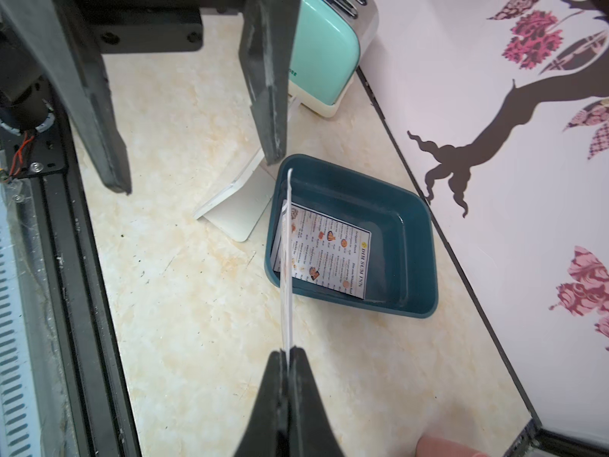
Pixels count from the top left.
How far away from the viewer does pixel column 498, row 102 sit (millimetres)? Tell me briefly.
It's 546 millimetres away.

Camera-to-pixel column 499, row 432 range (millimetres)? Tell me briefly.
About 577 millimetres from the camera.

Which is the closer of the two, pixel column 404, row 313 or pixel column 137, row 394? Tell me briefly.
Going with pixel column 137, row 394.

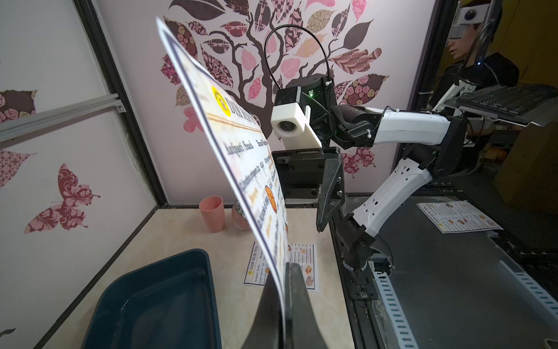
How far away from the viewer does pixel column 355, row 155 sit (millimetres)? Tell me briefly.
It's 794 millimetres away.

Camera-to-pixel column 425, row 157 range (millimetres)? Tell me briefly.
About 432 millimetres from the camera.

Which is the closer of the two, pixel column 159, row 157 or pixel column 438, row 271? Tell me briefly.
Going with pixel column 438, row 271.

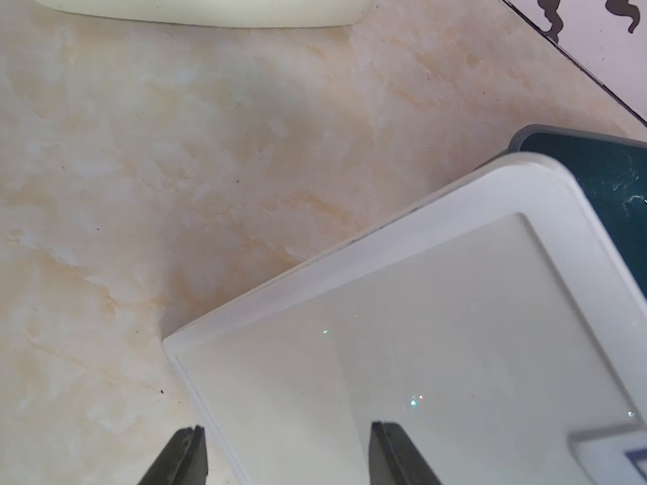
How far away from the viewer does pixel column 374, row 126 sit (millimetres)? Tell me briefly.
It's 358 millimetres away.

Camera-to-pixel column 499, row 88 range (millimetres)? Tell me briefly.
About 459 millimetres from the camera.

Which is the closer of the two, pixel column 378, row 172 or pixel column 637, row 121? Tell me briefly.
Going with pixel column 378, row 172.

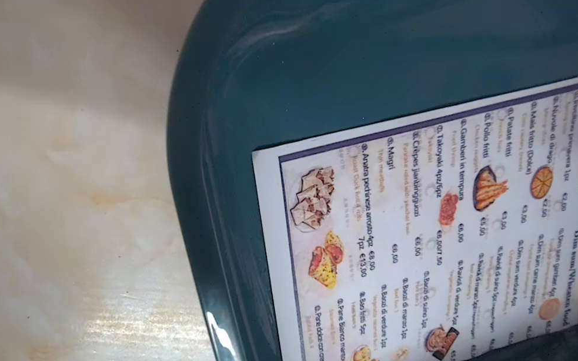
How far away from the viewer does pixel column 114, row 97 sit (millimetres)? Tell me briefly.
It's 142 millimetres away.

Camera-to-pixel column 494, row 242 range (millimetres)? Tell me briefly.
About 214 millimetres from the camera.

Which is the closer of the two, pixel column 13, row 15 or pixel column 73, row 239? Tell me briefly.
Going with pixel column 13, row 15.

